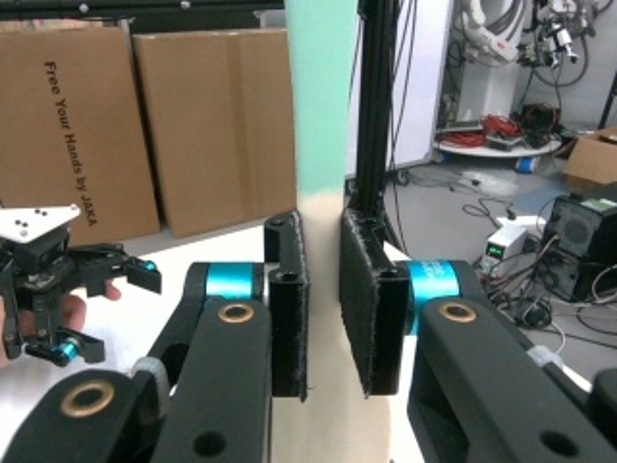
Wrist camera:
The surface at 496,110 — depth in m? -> around 2.8 m
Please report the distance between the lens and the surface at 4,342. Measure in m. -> around 0.3 m
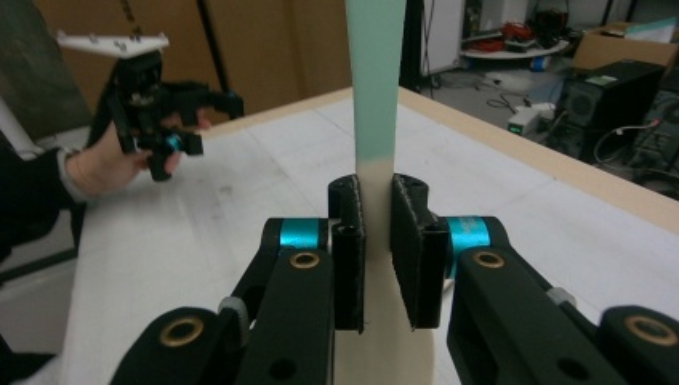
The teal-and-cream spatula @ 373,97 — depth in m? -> around 0.1 m
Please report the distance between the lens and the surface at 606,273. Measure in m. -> around 0.3 m
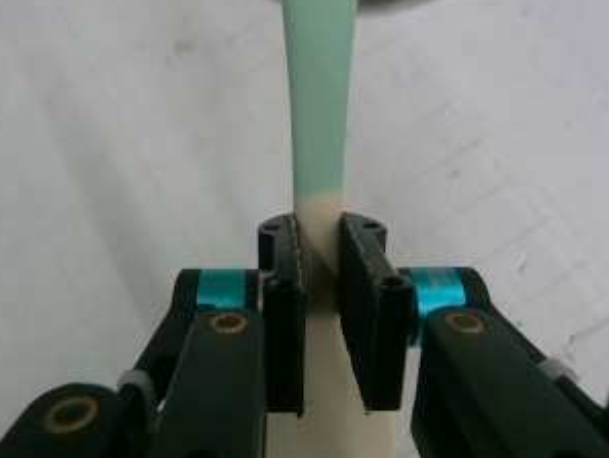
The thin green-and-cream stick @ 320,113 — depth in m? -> around 0.1 m
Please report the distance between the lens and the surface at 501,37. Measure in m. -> around 0.2 m
